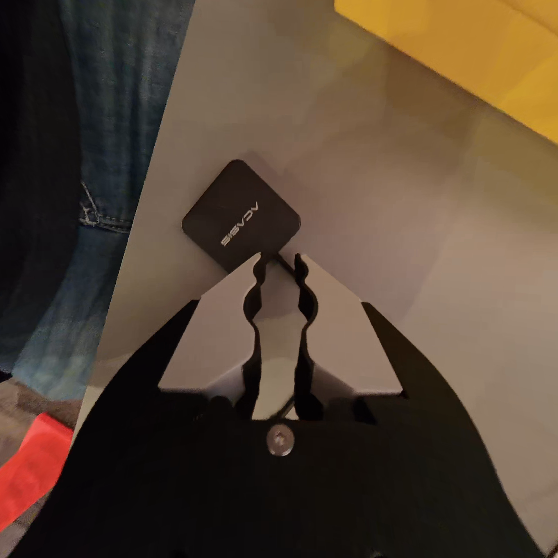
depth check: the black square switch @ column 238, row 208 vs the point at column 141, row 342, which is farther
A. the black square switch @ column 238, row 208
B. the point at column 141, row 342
B. the point at column 141, row 342
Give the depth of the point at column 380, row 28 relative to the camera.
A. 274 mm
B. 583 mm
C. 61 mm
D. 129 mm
D. 129 mm
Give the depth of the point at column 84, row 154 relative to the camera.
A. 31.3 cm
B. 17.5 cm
B. 17.5 cm
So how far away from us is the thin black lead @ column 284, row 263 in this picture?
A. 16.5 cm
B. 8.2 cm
A. 16.5 cm
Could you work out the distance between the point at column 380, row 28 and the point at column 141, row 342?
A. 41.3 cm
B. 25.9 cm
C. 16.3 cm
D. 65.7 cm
B. 25.9 cm
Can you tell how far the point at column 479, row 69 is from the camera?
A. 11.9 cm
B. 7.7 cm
A. 11.9 cm
